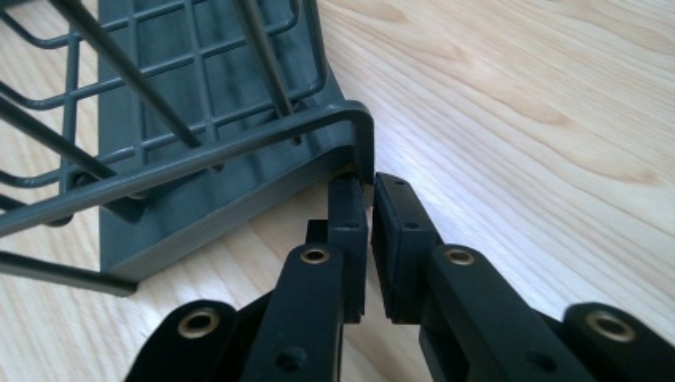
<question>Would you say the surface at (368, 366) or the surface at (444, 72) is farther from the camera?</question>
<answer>The surface at (444, 72)</answer>
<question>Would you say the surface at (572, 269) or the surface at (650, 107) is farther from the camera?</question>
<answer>The surface at (650, 107)</answer>
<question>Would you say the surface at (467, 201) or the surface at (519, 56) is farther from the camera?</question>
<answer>The surface at (519, 56)</answer>
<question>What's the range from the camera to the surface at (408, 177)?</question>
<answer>5.0 inches</answer>
